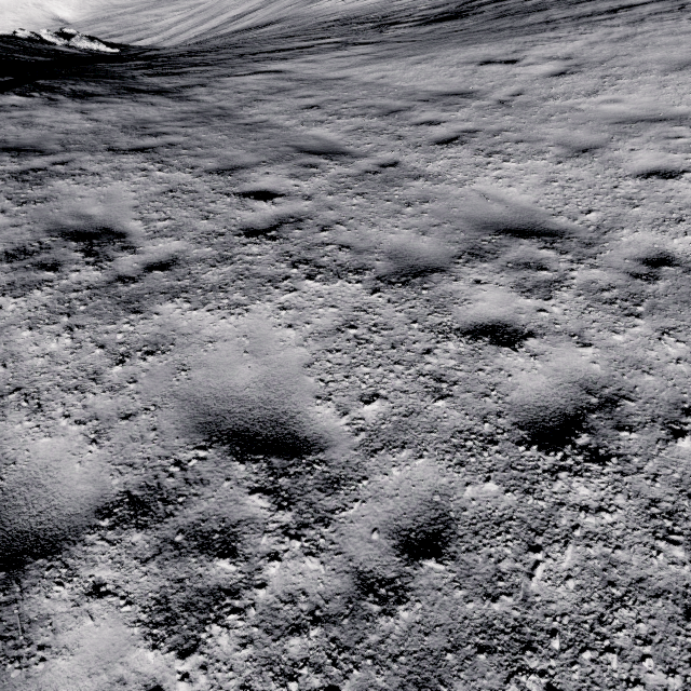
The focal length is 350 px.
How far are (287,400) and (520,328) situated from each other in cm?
235

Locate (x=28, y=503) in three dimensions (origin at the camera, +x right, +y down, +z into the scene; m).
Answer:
(-2.30, 1.15, 2.51)

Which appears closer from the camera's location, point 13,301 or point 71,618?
point 71,618

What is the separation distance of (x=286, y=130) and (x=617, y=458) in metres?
8.30

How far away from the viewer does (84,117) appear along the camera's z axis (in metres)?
8.49

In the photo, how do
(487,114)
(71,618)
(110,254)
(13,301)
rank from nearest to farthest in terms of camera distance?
1. (71,618)
2. (13,301)
3. (110,254)
4. (487,114)

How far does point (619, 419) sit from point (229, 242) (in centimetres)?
457

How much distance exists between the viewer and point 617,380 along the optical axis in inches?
116

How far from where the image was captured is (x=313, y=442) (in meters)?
2.74

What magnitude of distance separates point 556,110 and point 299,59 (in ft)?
34.2

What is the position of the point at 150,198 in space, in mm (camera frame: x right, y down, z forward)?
(-3034, -2294, 5379)

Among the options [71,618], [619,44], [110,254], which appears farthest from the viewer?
[619,44]

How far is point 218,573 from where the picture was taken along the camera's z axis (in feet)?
7.23

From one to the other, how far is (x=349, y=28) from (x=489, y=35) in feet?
32.4

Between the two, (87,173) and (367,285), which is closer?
(367,285)

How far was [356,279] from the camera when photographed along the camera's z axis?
155 inches

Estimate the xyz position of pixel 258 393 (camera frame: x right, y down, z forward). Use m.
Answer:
(-0.76, 0.42, 3.03)

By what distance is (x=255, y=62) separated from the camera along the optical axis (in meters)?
13.6

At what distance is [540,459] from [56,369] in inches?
168

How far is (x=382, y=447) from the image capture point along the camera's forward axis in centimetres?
269

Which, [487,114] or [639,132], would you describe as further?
[487,114]

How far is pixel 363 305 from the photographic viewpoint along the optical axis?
12.1 feet

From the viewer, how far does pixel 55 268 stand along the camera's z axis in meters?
4.27
